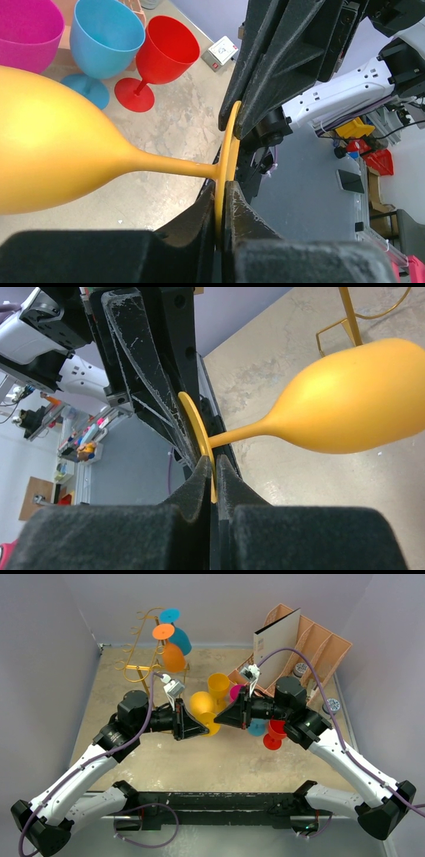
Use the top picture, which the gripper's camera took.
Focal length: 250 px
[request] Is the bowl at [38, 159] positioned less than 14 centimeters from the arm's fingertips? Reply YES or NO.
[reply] YES.
